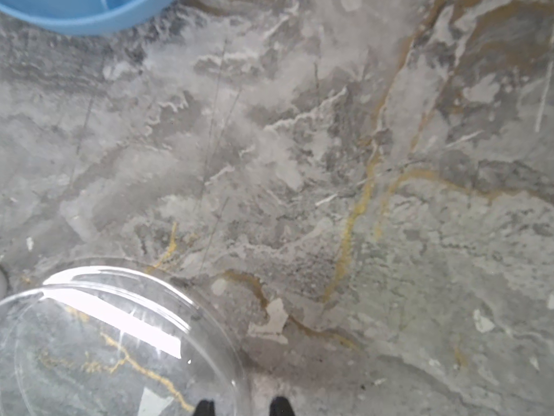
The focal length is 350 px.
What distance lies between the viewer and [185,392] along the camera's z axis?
0.353 ft

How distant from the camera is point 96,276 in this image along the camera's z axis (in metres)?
0.10

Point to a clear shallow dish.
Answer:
(89, 372)

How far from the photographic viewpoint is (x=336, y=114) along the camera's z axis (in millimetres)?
96

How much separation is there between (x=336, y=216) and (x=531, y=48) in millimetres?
61

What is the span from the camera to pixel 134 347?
0.343 ft

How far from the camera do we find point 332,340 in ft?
0.35

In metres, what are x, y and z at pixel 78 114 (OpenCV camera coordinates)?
(-0.056, -0.024, 0.093)

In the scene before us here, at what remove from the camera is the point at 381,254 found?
0.10 meters

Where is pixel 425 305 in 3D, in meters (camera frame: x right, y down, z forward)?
(0.042, 0.027, 0.105)

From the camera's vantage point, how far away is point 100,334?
10.4 cm

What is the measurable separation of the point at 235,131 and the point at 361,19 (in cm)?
4.1

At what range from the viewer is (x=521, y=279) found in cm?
10.5

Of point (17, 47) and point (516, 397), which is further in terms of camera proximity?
point (516, 397)

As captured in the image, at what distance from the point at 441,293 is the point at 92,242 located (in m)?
0.10

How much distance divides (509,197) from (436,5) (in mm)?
50
